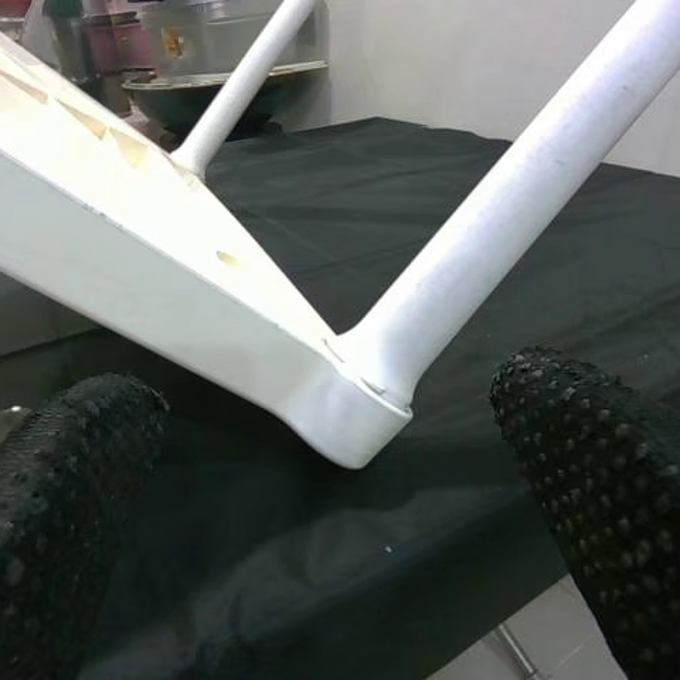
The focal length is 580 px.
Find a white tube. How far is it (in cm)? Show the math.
Location: (414, 322)
Edges: (505, 155), (565, 203)
Span in pixels = √((565 - 505)² + (203 - 155)²) = 77 px
True span ≈ 2.8 cm
Distance = focal length × true span / span in pixels = 580 × 2.8 / 77 = 21.1 cm
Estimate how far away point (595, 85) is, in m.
0.211
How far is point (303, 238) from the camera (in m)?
0.586
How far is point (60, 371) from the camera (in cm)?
38.2
